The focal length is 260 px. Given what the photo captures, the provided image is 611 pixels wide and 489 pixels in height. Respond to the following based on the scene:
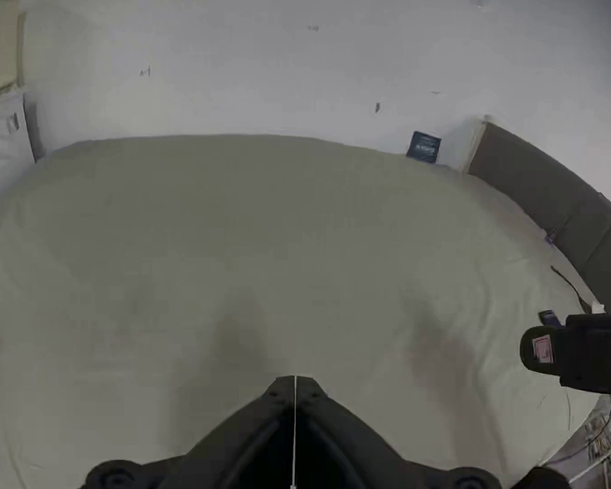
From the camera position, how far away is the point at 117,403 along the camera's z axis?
0.563 feet

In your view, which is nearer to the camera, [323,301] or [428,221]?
[323,301]

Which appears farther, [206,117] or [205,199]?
[206,117]

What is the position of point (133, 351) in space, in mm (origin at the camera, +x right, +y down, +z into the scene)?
(-187, 112, 219)

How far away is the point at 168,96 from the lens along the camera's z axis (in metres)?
0.843

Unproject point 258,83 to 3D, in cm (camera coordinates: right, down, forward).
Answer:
(-18.0, -64.5, 89.1)

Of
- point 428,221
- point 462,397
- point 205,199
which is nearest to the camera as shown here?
point 462,397

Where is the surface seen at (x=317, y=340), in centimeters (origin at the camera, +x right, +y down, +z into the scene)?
(1.5, 11.2, 28.6)

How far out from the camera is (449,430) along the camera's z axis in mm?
215

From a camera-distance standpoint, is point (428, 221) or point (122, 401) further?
point (428, 221)

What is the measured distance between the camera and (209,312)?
28.3cm

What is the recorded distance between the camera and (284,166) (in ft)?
2.161

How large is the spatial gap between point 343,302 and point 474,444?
0.262m

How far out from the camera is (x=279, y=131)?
1030 millimetres

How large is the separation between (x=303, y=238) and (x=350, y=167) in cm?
42.8

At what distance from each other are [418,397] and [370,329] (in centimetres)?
10.7

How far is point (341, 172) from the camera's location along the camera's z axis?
70.8 cm

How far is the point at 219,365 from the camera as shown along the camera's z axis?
236mm

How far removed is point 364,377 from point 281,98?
102.6 cm

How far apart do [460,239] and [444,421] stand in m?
0.453

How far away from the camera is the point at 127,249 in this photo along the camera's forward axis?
329 mm

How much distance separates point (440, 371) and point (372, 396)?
110 mm

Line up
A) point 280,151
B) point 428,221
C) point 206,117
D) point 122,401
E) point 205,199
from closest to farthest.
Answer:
point 122,401 < point 205,199 < point 428,221 < point 280,151 < point 206,117
